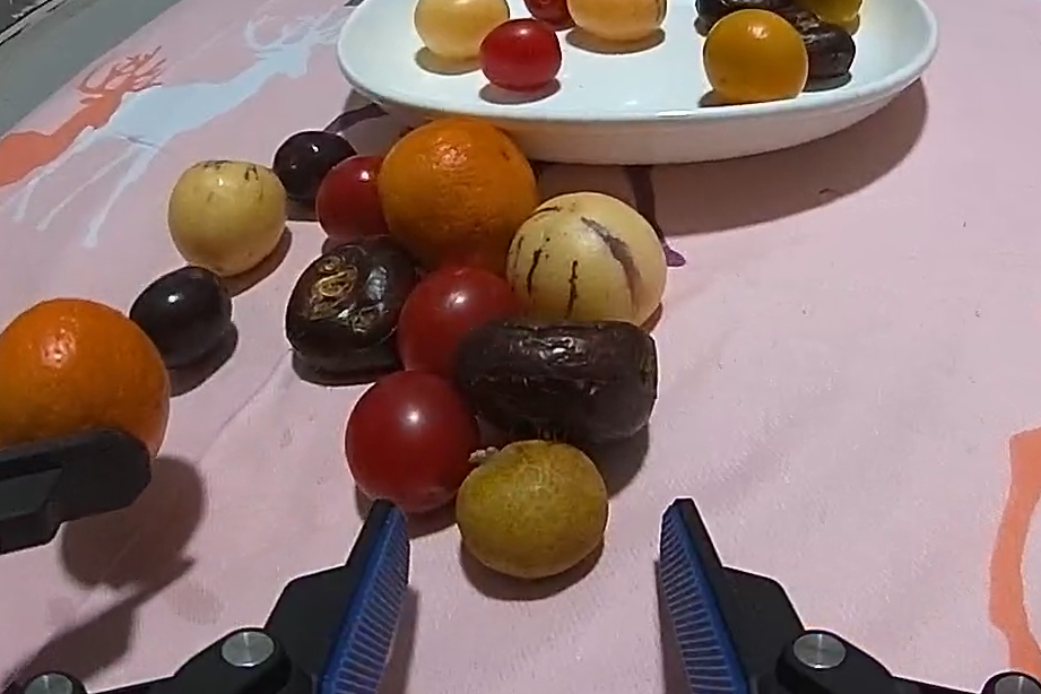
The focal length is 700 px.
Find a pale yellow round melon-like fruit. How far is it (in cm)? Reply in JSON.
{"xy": [586, 258], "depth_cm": 16.1}
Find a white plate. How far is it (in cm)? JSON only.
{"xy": [623, 130], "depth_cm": 18.7}
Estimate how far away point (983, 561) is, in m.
0.118
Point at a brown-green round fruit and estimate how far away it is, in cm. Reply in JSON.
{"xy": [535, 502], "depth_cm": 12.5}
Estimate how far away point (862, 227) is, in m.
0.197
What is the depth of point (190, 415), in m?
0.181
